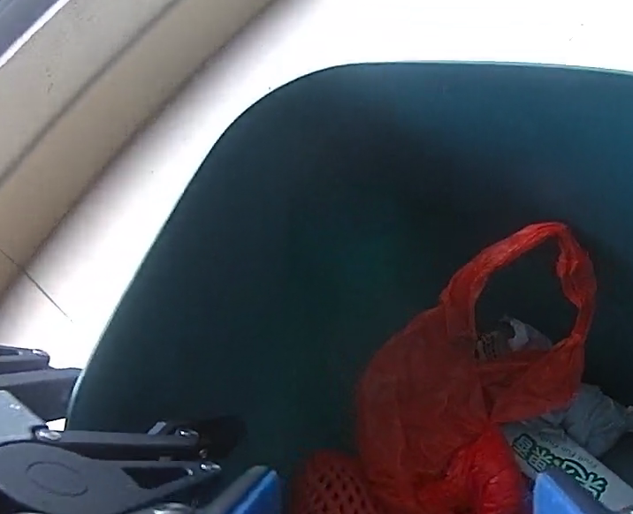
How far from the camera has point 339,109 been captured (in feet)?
1.007

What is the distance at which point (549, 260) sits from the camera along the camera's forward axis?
327 millimetres

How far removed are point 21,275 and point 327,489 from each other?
24.86 inches

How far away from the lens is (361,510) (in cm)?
35.6

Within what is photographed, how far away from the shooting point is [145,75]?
33.79 inches

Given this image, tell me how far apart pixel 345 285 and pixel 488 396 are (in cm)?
10.2

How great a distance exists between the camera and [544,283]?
1.121 ft

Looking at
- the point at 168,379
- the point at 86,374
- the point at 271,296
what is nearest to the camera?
the point at 86,374

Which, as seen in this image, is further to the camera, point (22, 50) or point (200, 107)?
point (200, 107)

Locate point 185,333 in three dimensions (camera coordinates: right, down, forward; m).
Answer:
(-0.059, 0.033, 0.295)

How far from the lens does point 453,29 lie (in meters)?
0.734

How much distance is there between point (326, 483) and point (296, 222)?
0.146 metres

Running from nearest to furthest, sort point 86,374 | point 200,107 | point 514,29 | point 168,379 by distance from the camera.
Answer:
point 86,374 < point 168,379 < point 514,29 < point 200,107

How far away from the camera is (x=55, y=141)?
80.6 centimetres

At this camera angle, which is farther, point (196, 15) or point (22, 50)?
point (196, 15)

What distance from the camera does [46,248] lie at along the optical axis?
0.835 meters

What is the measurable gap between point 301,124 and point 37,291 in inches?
23.84

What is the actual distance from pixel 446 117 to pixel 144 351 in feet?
0.543

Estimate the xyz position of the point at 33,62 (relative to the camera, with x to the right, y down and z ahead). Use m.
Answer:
(-0.355, -0.245, 0.749)

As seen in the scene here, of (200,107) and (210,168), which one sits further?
(200,107)

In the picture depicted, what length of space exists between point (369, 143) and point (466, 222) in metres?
0.065

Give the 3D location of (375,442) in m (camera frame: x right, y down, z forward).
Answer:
(0.031, 0.102, 0.357)

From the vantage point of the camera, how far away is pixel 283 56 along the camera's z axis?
836 millimetres
